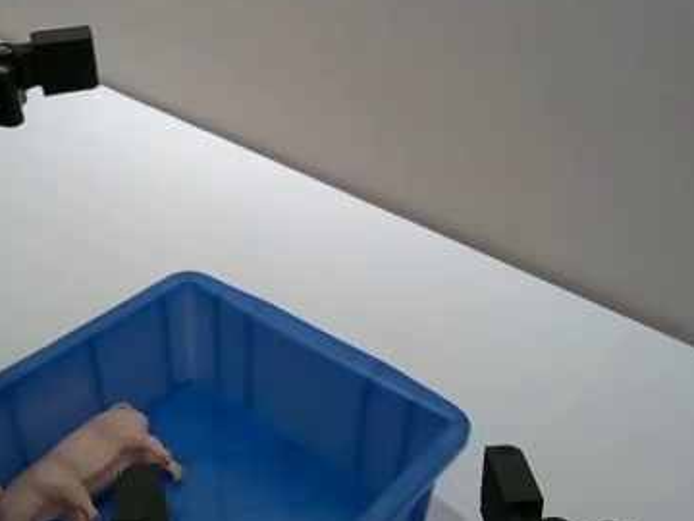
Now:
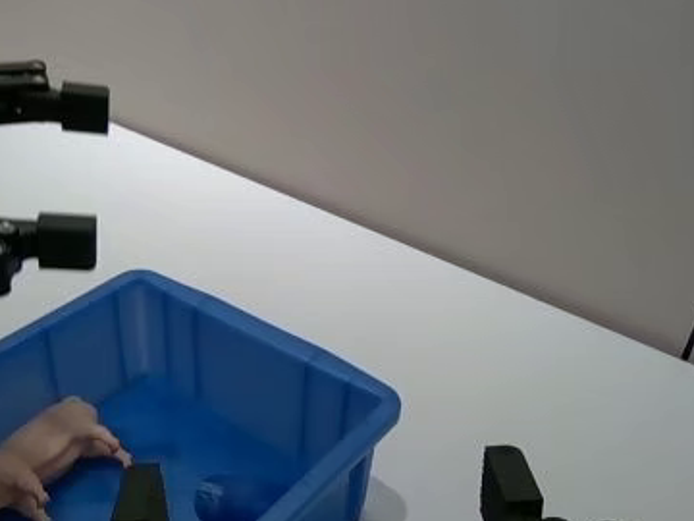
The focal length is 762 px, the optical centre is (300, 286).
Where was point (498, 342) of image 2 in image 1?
[563, 352]
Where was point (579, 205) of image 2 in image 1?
[654, 209]
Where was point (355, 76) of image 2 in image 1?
[414, 67]
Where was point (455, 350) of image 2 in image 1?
[518, 360]
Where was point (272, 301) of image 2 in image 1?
[324, 303]
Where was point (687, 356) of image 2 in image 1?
out of view
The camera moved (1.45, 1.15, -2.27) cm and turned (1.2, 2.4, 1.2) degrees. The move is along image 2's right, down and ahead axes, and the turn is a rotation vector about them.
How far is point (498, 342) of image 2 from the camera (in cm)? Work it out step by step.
In image 1: (563, 352)
Lens distortion: small
With the camera's turn undone = (563, 352) rotated by (-1.2, -2.4, -1.2) degrees = (530, 362)
Disparity in x = 530 - 498 = 32 px
Pixels from centre = 530 - 300 = 230 px
Depth = (focal length * move right - pixels from centre * move ahead) / disparity = (762 * 1.45 - 230 * (-2.27)) / 32 = (1104.9 - (-522.1)) / 32 = 1627 / 32 = 50.8 cm
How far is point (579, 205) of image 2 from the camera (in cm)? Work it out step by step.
In image 1: (654, 209)
Lens distortion: small
With the camera's turn undone = (654, 209) rotated by (-1.2, -2.4, -1.2) degrees = (614, 219)
Disparity in x = 614 - 579 = 35 px
Pixels from centre = 614 - 300 = 314 px
Depth = (focal length * move right - pixels from centre * move ahead) / disparity = (762 * 1.45 - 314 * (-2.27)) / 35 = (1104.9 - (-712.78)) / 35 = 1817.68 / 35 = 51.9 cm
